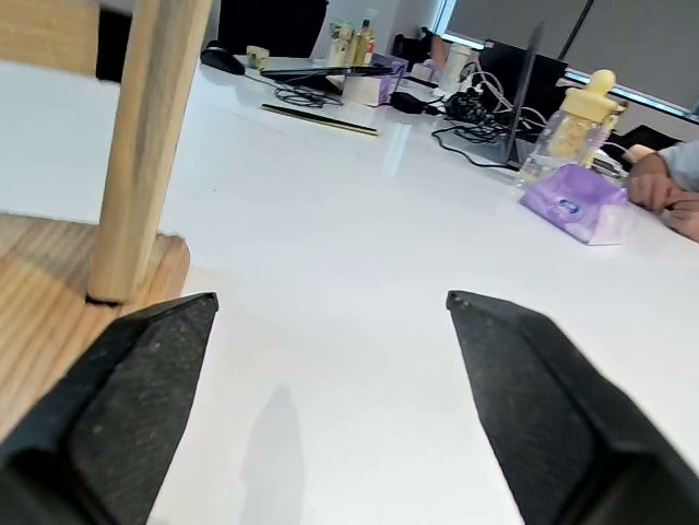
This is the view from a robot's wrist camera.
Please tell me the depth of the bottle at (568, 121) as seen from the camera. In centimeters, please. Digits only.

49.6

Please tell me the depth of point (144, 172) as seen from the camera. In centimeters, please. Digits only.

12.3

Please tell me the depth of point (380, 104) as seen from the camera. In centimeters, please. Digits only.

75.7

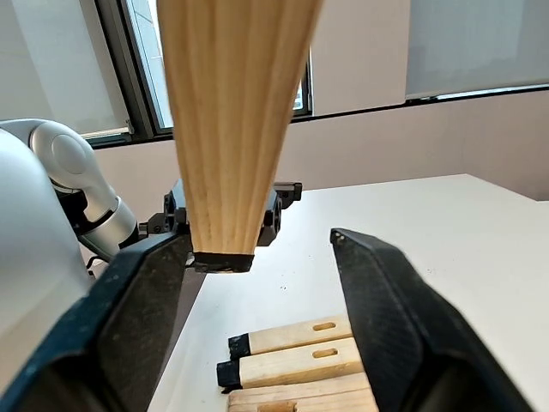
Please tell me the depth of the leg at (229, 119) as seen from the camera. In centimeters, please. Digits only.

7.6

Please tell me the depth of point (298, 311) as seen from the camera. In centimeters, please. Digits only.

39.2

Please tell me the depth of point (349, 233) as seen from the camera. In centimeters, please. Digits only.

9.3

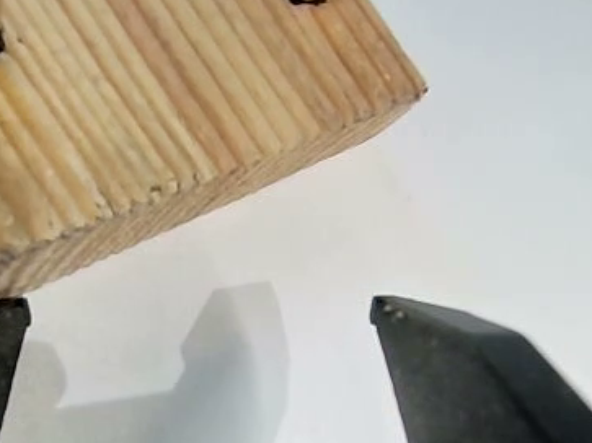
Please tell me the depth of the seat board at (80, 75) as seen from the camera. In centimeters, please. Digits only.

9.3

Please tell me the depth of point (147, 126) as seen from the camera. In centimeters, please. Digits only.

9.7

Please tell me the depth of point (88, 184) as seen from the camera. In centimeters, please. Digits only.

8.4

